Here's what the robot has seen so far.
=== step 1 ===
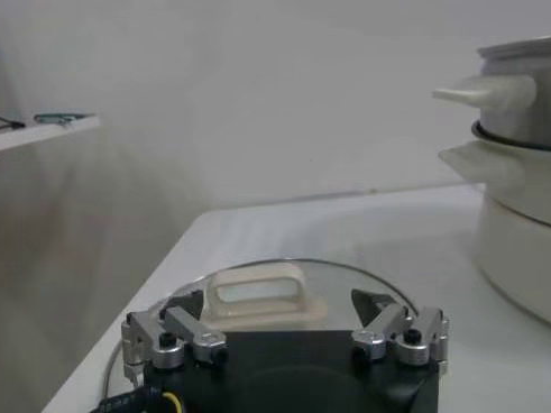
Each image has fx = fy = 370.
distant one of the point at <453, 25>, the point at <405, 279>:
The point at <453, 25>
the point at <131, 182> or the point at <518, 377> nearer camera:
The point at <518, 377>
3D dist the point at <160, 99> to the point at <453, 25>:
49.9 centimetres
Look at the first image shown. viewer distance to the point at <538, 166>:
27.1 centimetres
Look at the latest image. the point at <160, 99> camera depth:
66.4 centimetres
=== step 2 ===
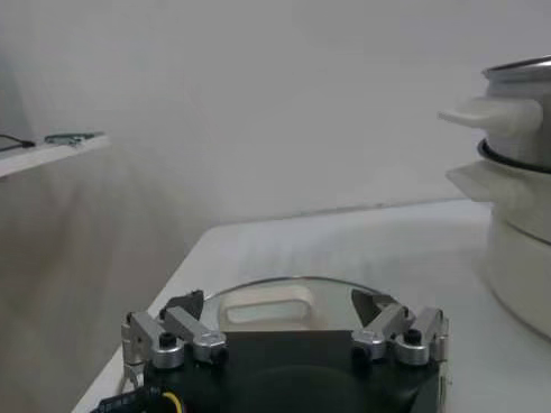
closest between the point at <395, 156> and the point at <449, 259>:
The point at <449, 259>
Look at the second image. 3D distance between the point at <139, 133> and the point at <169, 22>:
20.6 centimetres
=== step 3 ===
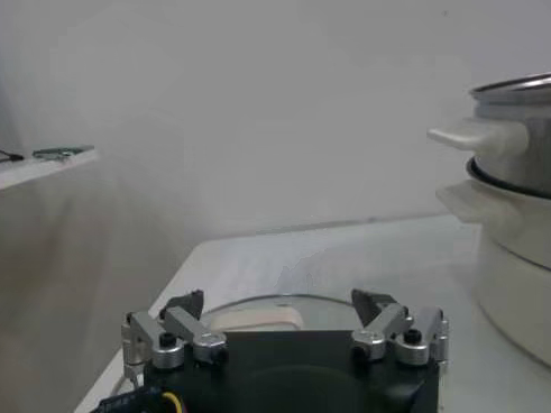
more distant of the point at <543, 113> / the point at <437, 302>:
The point at <437, 302>
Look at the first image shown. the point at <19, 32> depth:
65.4 centimetres
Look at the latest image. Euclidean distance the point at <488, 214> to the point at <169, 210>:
55.9 centimetres
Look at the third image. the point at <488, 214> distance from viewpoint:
29.6 centimetres
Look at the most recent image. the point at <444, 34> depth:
58.2 centimetres
